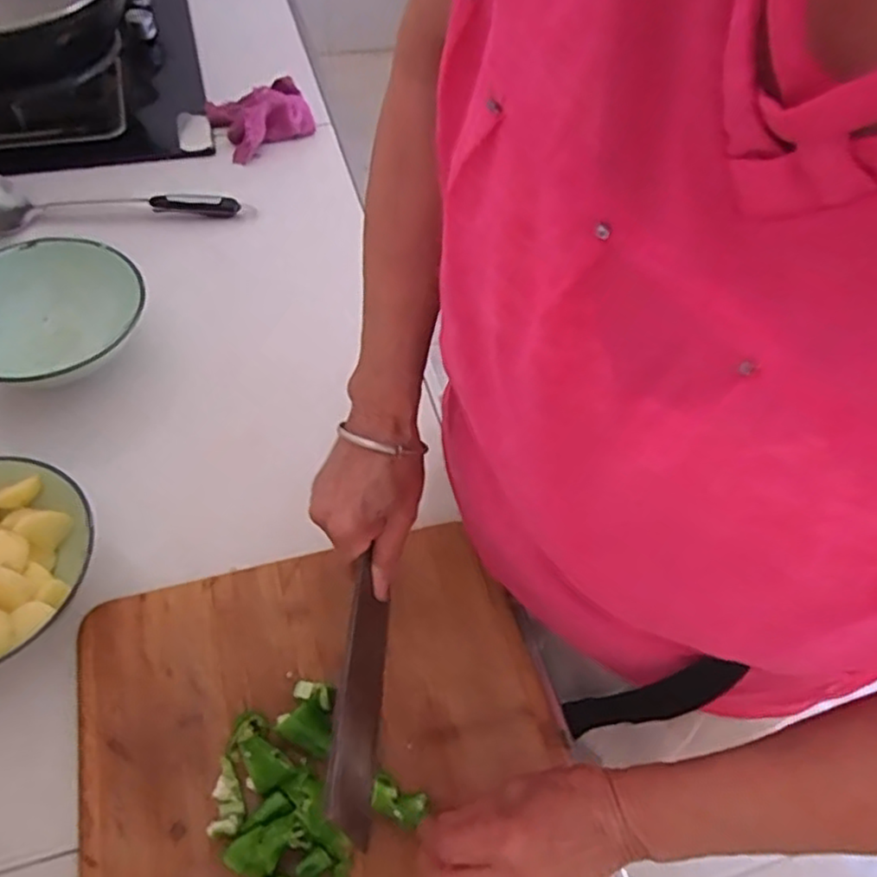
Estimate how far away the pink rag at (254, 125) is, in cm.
91.0
